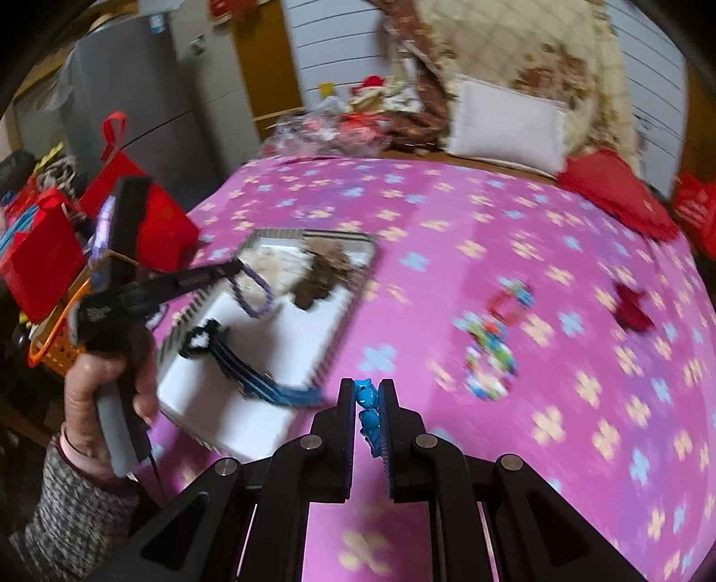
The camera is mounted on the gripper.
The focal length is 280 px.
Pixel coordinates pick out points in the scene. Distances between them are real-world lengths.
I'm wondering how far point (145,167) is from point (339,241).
115.5 centimeters
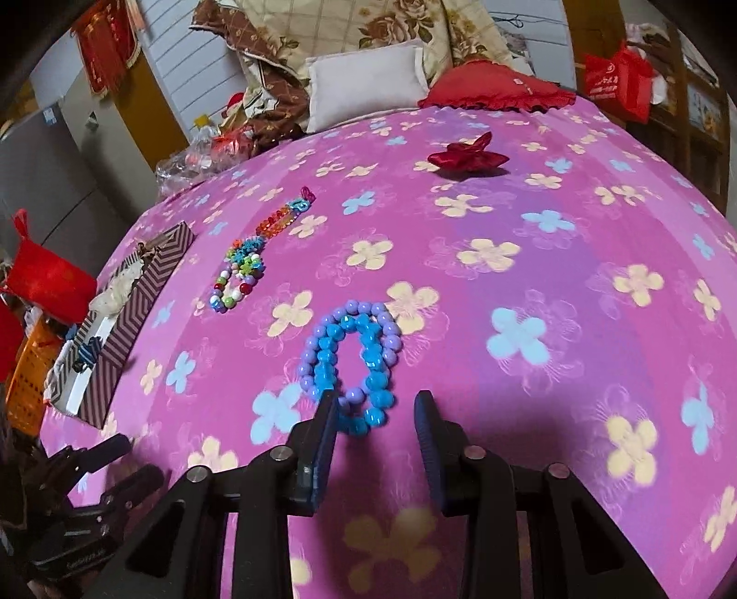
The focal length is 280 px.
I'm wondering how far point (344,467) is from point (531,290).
14.7 centimeters
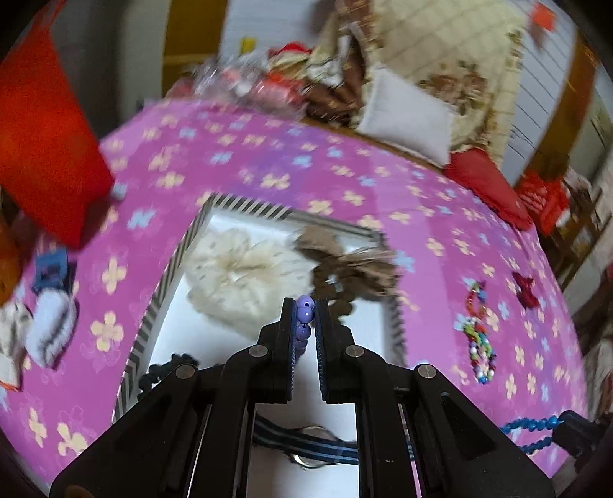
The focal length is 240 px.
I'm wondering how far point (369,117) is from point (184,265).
81.9 centimeters
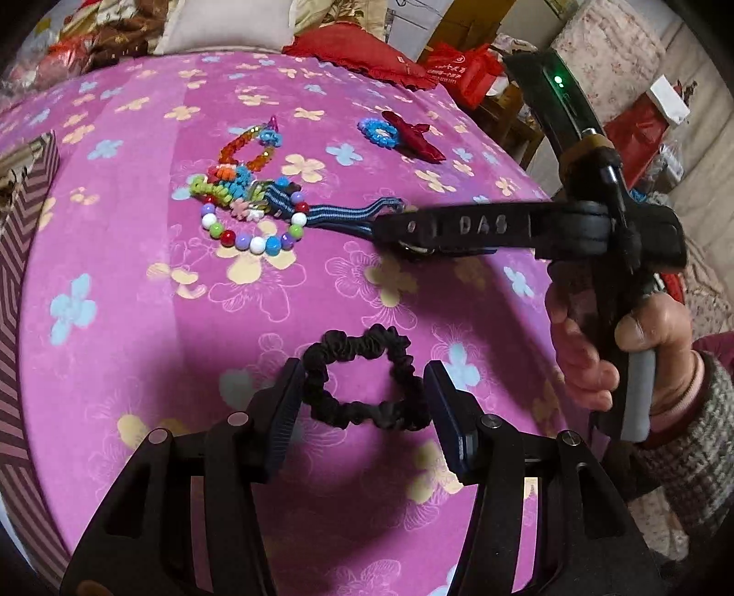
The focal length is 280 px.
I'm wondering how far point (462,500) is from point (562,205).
15.0 centimeters
